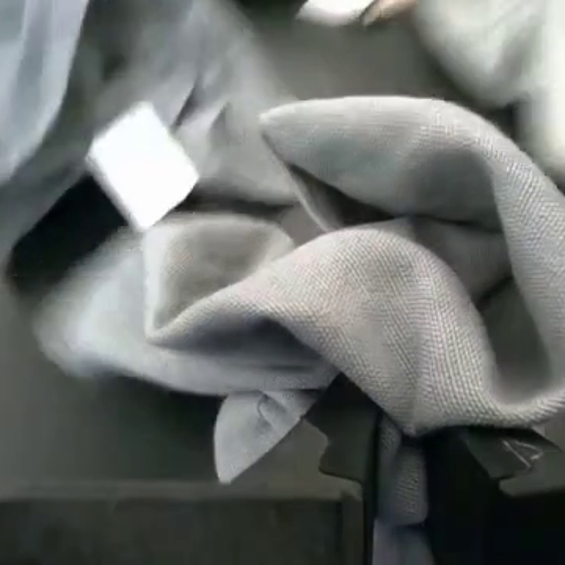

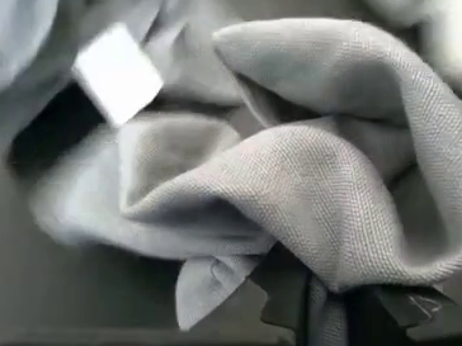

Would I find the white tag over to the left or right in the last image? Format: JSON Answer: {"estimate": "left"}
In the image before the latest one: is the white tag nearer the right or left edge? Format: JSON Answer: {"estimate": "left"}
